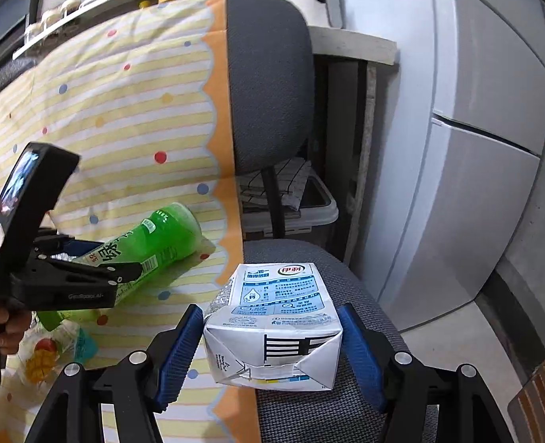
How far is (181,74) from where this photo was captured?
23.6cm

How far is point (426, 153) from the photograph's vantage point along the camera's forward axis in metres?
0.356

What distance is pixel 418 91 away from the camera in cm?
33.1

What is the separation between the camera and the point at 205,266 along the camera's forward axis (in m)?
0.273

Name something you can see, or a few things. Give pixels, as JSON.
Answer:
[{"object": "grey mesh office chair", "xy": [267, 95]}]

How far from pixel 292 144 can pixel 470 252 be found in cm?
54.1

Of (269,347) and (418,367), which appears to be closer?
(418,367)

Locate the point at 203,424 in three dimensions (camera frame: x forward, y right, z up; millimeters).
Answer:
(120, -48, -137)

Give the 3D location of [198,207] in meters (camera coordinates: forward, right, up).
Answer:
(0.313, -0.098, 0.020)

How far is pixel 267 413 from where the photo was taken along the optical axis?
12.8 centimetres

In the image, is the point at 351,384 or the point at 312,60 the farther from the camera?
the point at 312,60

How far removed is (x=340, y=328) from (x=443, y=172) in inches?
14.29

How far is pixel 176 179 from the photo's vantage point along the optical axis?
285 mm

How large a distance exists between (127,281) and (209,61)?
256 millimetres

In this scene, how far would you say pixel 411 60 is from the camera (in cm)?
31.9

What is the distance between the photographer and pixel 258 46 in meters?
0.239

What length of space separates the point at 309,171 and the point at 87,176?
0.600m

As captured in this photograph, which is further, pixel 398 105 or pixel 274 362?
pixel 398 105
